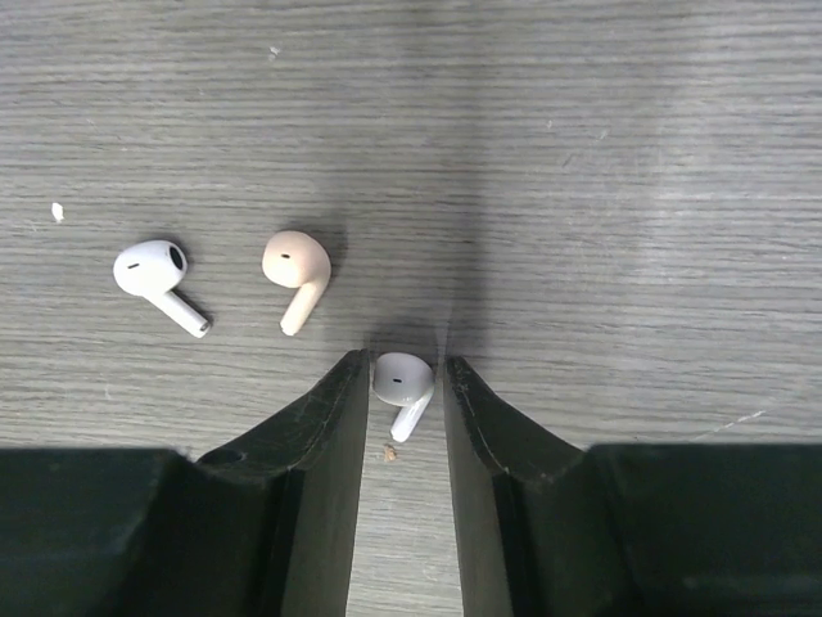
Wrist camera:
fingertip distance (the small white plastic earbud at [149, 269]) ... 7.6 centimeters
